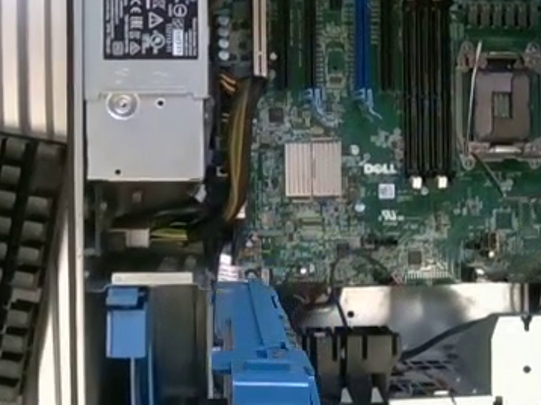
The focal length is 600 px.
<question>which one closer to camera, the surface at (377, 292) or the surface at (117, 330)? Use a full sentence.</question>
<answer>For the surface at (377, 292) versus the surface at (117, 330), closer to the camera is the surface at (117, 330).</answer>
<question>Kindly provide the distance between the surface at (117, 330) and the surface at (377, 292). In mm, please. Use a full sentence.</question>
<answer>From the surface at (117, 330) to the surface at (377, 292) it is 239 millimetres.</answer>
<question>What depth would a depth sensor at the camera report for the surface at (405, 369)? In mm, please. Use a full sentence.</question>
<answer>In this image, the depth of the surface at (405, 369) is roughly 470 millimetres.</answer>
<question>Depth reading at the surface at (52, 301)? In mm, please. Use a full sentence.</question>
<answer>The z-distance from the camera to the surface at (52, 301) is 456 millimetres.</answer>
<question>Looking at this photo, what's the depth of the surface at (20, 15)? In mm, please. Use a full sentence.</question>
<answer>The distance from the camera to the surface at (20, 15) is 462 millimetres.</answer>
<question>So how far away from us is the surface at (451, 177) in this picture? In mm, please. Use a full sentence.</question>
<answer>The camera sees the surface at (451, 177) at a depth of 478 millimetres.</answer>
